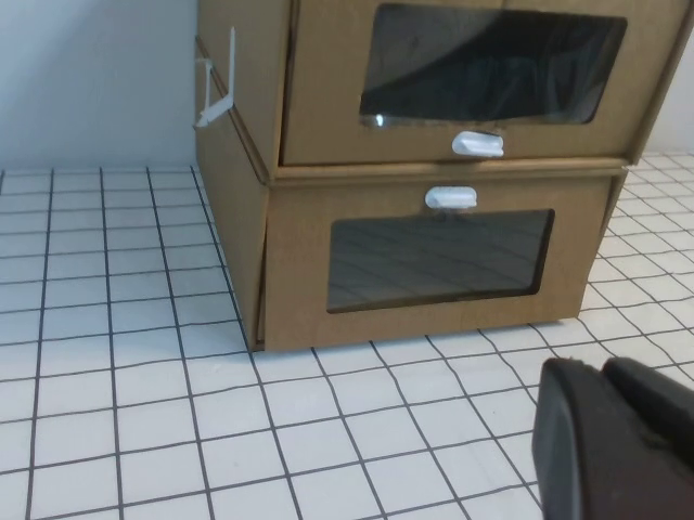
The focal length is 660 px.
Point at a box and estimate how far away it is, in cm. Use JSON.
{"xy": [364, 81], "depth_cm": 39.9}
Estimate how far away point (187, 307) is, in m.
0.54
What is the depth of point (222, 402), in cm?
44.8
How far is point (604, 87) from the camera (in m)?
0.46
